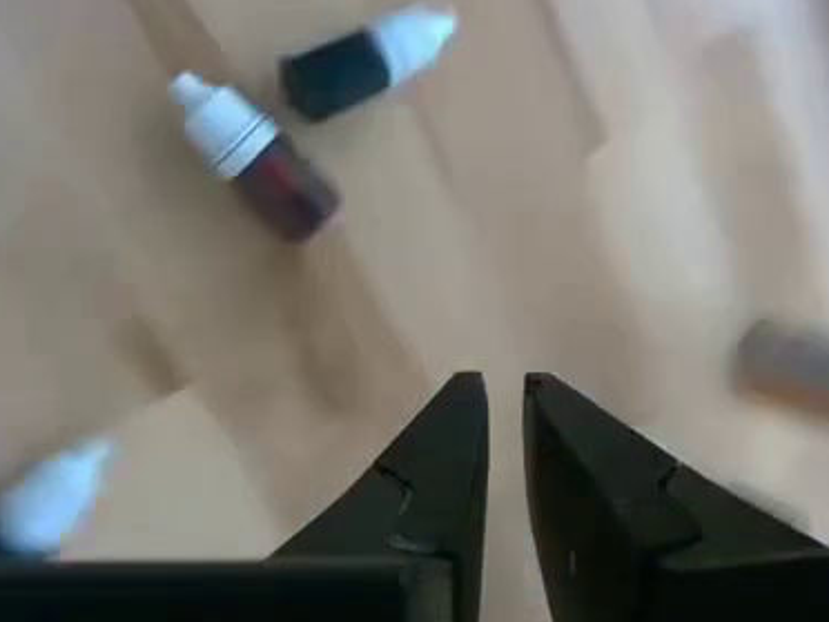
Operator: Tell me how long the small bottle at <252, 154> is, end to end. (in cm) Tell me briefly.
Robot: The actual length of the small bottle at <252, 154> is close to 5.0 cm.
Operator: Teleop here, how wide is the white cap at <415, 32> so I can set the jaws? (in cm) Tell me briefly.
Robot: The white cap at <415, 32> has a width of 1.5 cm.
Operator: Planning a pinch grasp on the small bottle at <252, 154>: how wide is it? (in cm) Tell me briefly.
Robot: The real-world width of the small bottle at <252, 154> is close to 1.8 cm.
Operator: Depth estimate for the small bottle at <252, 154>, please. (in cm) Tell me briefly.
Robot: The small bottle at <252, 154> has a depth from the camera of 17.8 cm.
